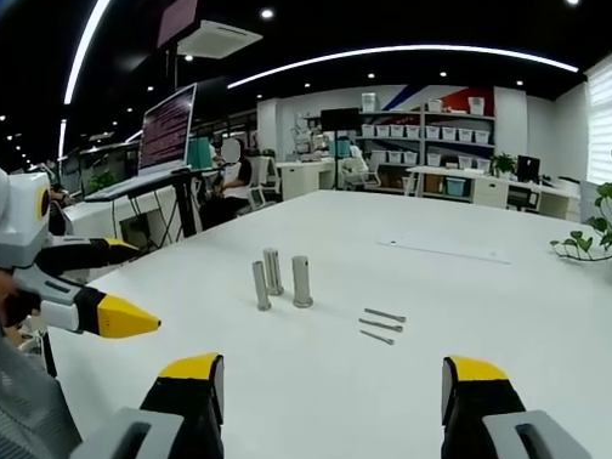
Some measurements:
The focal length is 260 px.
Compute the depth of the curved ceiling light strip at <401, 49> in camera coordinates. No need to be exact.
3.1m.
Which of the two, point <414, 146> or point <185, 373>, is further from the camera?
Point <414, 146>.
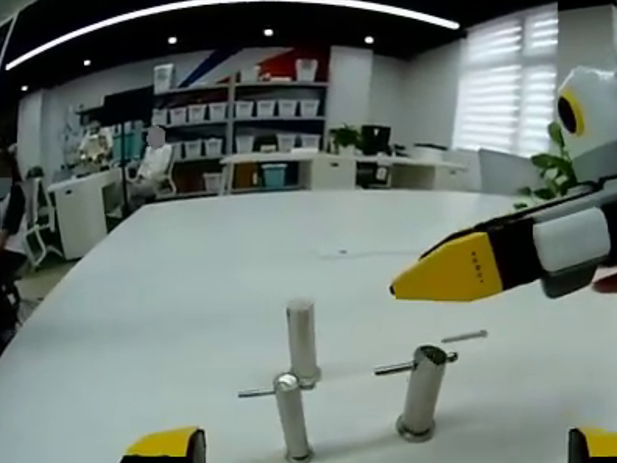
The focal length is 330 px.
Compute the depth of the loose cotter pin at <465, 335> in camera coordinates. No need to be exact.
0.3m.
Which of the two, point <588, 396> or point <254, 83>, is further from the camera?
Point <254, 83>.
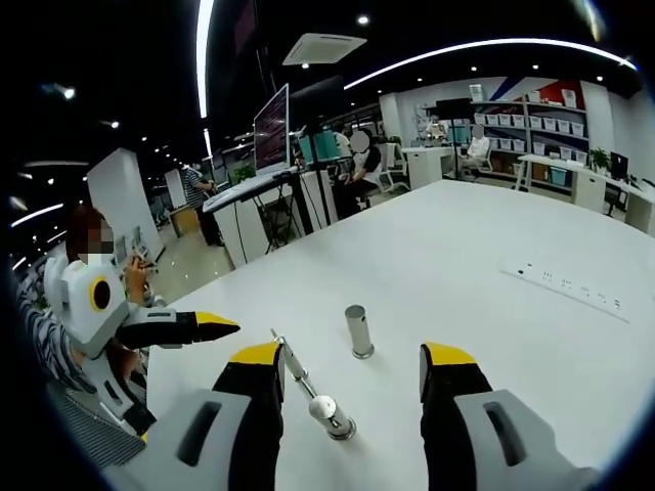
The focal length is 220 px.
Compute the depth of the back pin at <356, 330> in camera coordinates. No need to be exact.
0.2m.
Which of the two, point <160, 244> or point <231, 301>, is further from the camera?
Point <160, 244>.
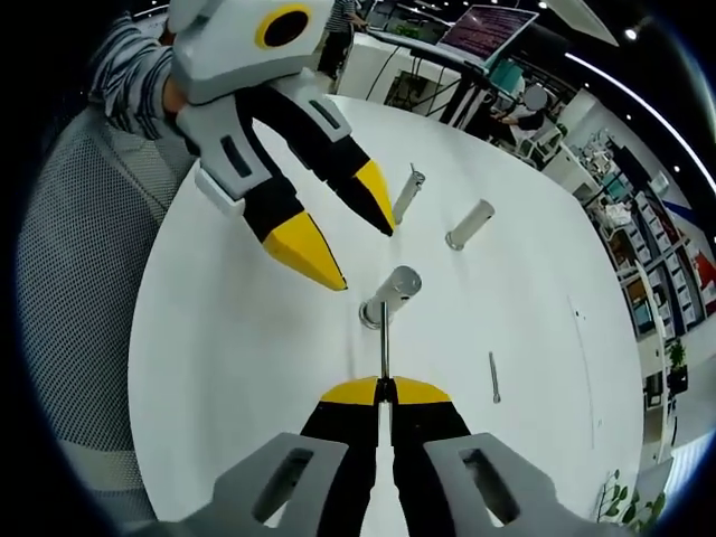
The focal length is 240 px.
Compute the depth of the loose cotter pin at <493, 377> in camera coordinates. No need to be exact.
0.2m.
Which of the two, point <256, 263> or the upright metal pin at <392, 293>, is further from the camera?
Point <256, 263>.
